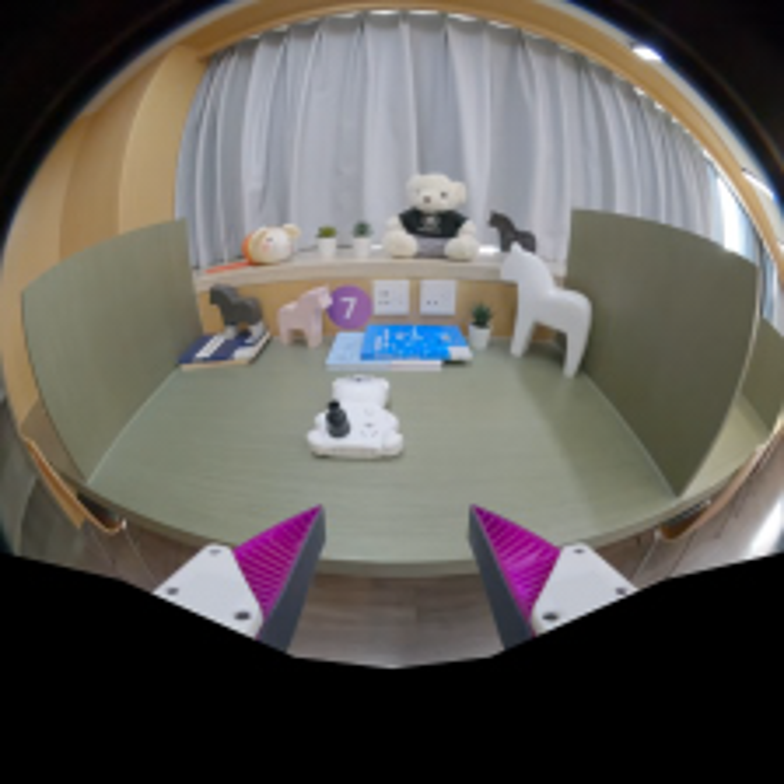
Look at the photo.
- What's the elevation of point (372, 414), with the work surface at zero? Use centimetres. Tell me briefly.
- Its height is 4.2 cm.
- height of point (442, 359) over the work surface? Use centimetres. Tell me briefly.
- It's 1.8 cm up.
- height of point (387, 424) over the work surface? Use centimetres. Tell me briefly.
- Its height is 3.8 cm.
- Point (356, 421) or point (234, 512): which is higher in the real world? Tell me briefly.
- Point (356, 421) is higher.
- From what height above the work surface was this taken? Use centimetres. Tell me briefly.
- The camera is at 31.3 cm.
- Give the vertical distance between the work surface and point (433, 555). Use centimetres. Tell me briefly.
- Its height is 0.0 cm.
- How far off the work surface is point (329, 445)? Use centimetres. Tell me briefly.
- It's 2.6 cm up.
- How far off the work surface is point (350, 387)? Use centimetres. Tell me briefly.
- It's 6.2 cm up.
